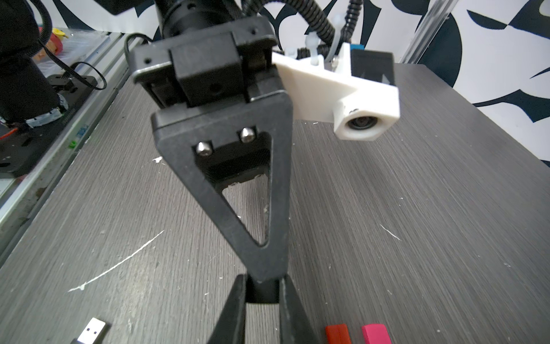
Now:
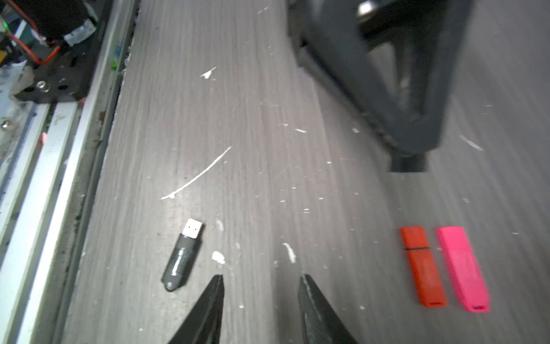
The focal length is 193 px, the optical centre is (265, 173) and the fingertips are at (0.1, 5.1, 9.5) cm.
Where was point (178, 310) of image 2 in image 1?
out of view
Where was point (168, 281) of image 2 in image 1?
out of view
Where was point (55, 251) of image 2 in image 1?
out of view
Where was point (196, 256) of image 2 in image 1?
out of view
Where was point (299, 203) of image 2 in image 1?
[222, 296]
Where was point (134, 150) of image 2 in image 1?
[58, 232]
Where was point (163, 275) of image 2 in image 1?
out of view
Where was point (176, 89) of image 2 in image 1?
[124, 171]
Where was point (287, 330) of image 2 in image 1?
out of view
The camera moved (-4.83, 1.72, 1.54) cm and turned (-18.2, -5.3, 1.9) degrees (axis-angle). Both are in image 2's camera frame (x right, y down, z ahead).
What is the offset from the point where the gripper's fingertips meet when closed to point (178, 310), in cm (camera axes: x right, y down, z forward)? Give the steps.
In image 1: out of view, so can't triangulate
Depth ≈ 14.9 cm
Right of the camera ≈ -6.6 cm
Down from the camera ≈ 9.8 cm
From the fingertips = (right, down, depth) - fingertips = (-6.6, 9.8, 14.9) - (0.1, 5.1, 9.5) = (-6.7, 4.7, 5.4) cm
Would closing now pinch that exact spot? no
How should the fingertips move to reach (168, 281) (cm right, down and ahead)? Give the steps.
In image 1: out of view, so can't triangulate
Depth ≈ 15.0 cm
Right of the camera ≈ -7.5 cm
Down from the camera ≈ 7.8 cm
From the fingertips = (right, down, depth) - fingertips = (-7.5, 7.8, 15.0) - (0.1, 5.1, 9.5) = (-7.6, 2.7, 5.5) cm
Would closing now pinch that exact spot? no
